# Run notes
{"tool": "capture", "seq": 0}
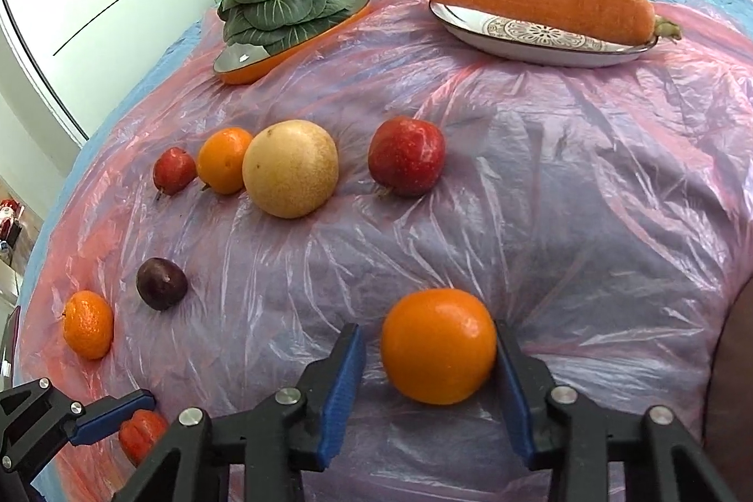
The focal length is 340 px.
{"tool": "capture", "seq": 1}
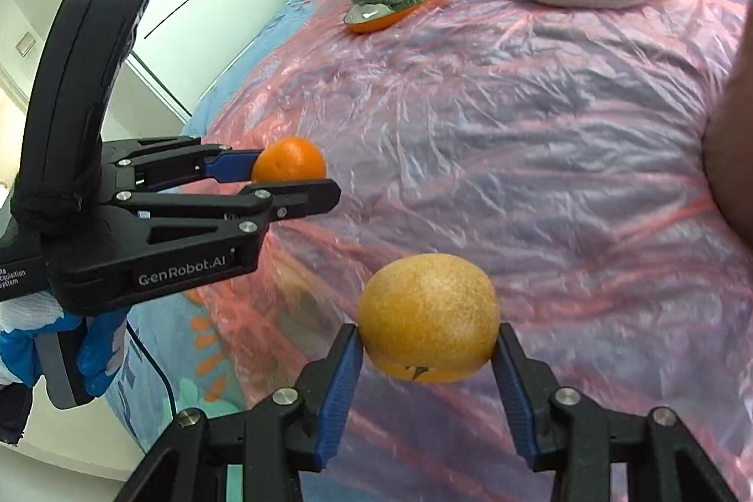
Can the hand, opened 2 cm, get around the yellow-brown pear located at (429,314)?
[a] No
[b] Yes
[a]
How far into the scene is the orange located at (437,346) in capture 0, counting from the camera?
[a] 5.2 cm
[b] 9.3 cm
[b]
